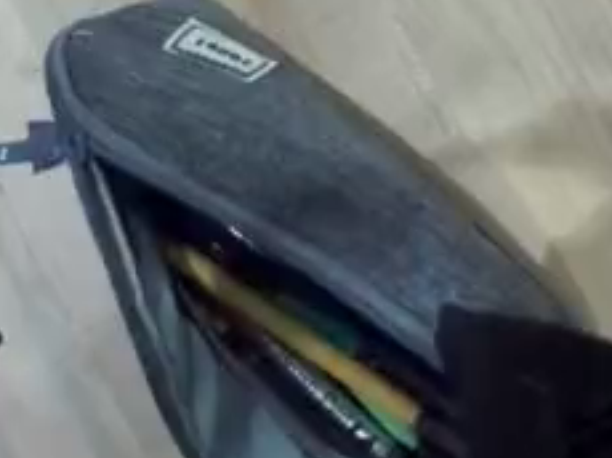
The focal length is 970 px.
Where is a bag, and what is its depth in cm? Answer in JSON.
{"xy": [243, 179], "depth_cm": 30.6}
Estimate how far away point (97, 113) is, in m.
0.314
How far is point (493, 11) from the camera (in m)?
0.354
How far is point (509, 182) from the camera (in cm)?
36.0
